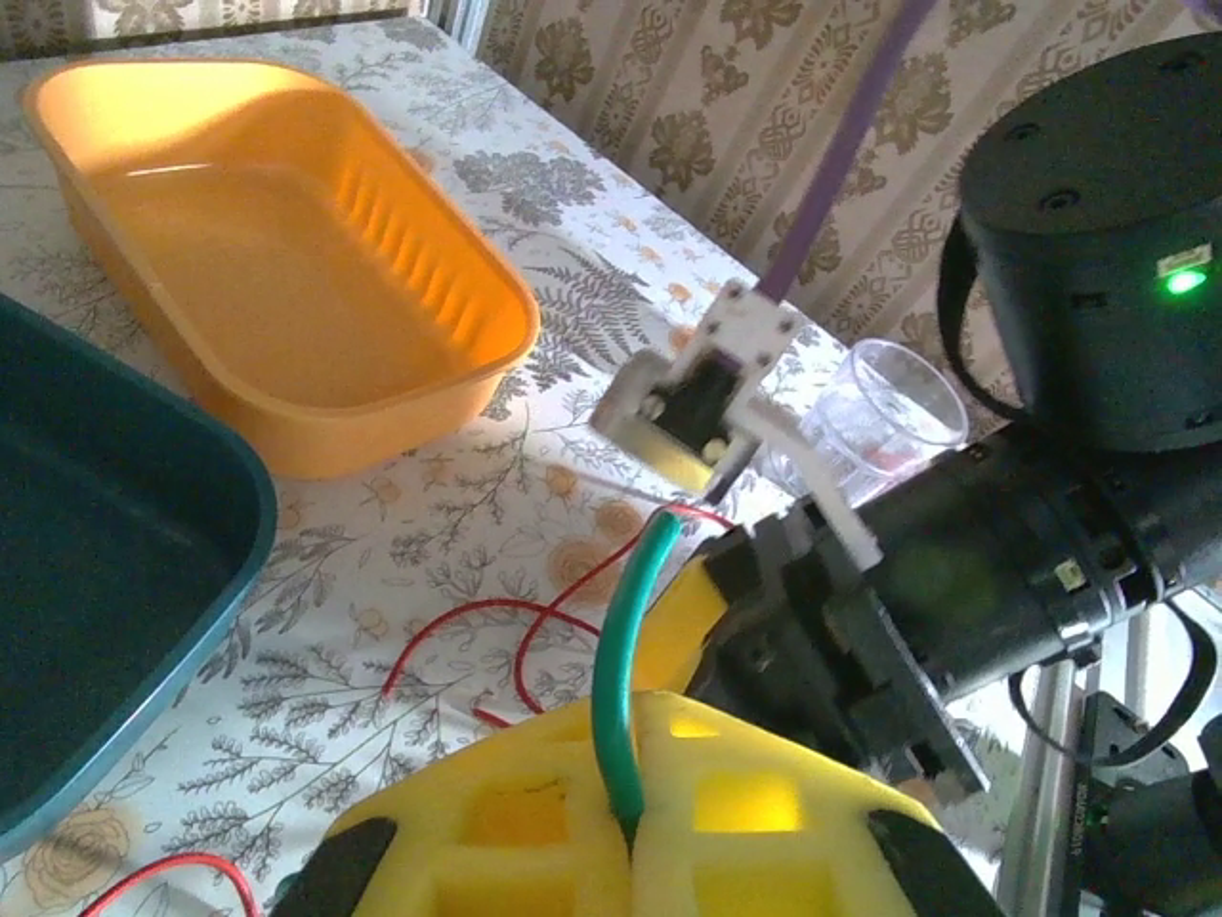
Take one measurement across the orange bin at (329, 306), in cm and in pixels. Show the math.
Physical size: about 24.5 cm
Opposite edges: (107, 63), (444, 433)
Size in pixels = sqrt((444 - 107)^2 + (433 - 63)^2) = 500 px
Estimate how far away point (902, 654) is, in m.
0.158
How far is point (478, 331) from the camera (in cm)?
41.4
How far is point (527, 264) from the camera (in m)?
0.508
